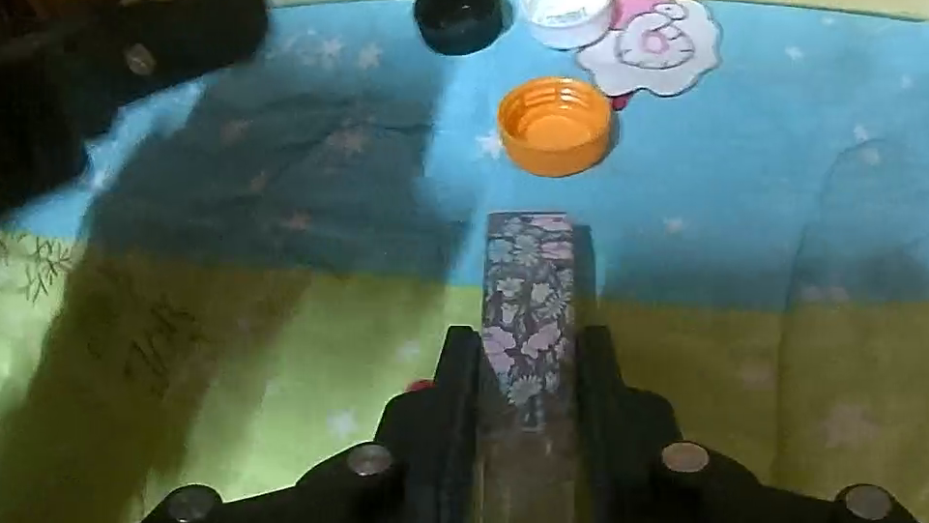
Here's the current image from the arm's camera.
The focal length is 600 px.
**Determine the physical width of the orange cap at [556, 123]. Round it.**
Roughly 3 centimetres

**I'd like to know which is nearer the camera: the orange cap at [556, 123] or the black cap at [459, 9].**
The orange cap

